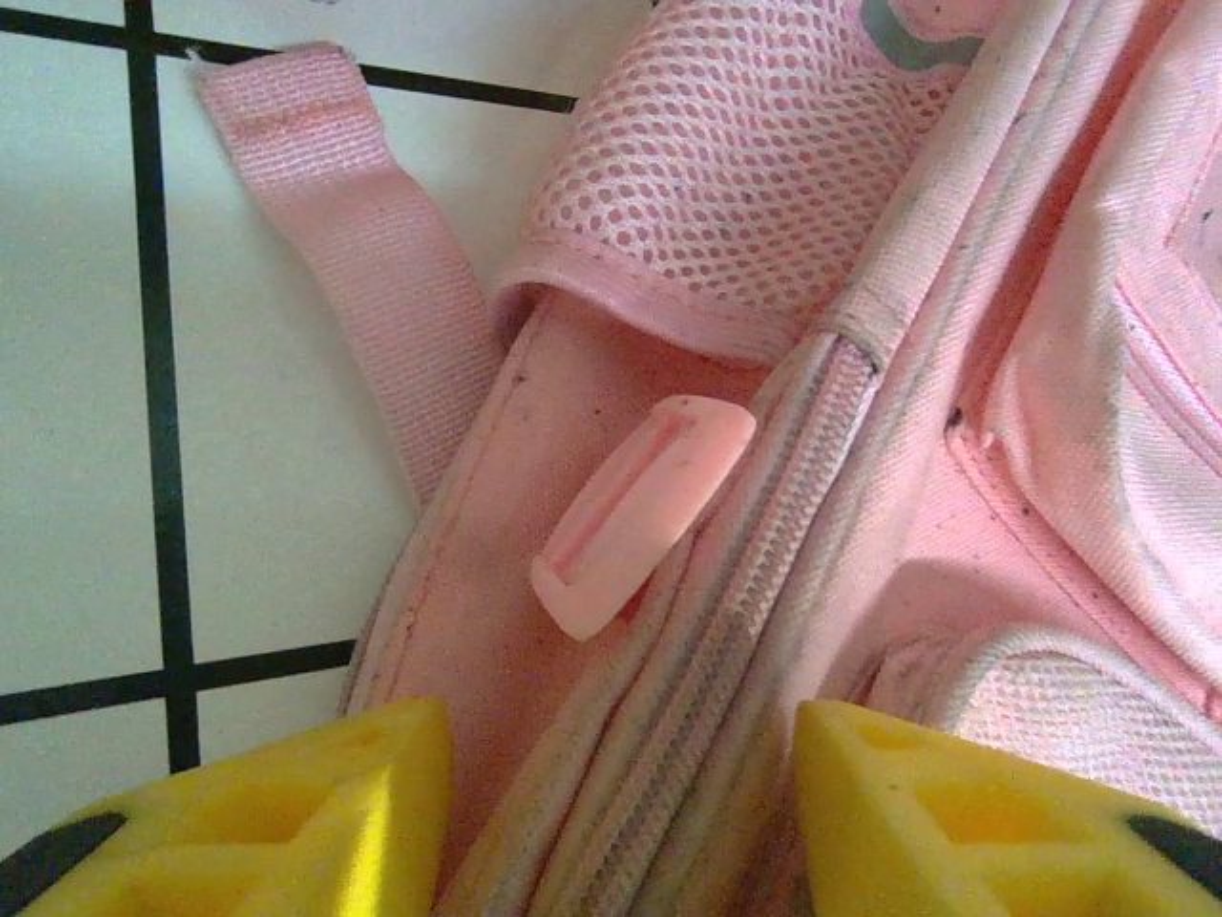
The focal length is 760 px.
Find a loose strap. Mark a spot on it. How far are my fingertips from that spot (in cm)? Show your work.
Where the fingertips would meet: pixel (618, 737), depth ≈ 9.4 cm
Loose strap: pixel (354, 268), depth ≈ 12.7 cm
Forward = object depth − fingertip depth = 12.7 − 9.4 = 3.3 cm
Right of the fingertips ≈ -4.4 cm
Down from the fingertips ≈ -6.7 cm
Total distance = √(forward² + right² + down²) = √(3.3² + (-4.4)² + (-6.7)²) = 8.7 cm
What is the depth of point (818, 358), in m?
0.093
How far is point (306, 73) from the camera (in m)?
0.129
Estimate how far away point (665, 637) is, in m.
0.082
